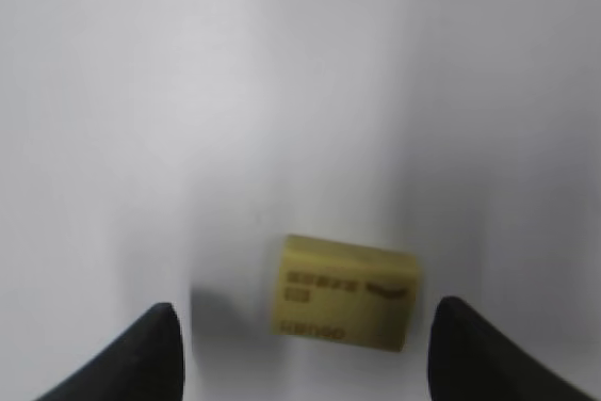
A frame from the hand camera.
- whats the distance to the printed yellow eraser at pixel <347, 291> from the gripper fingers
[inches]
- My estimate: 0.6 in.
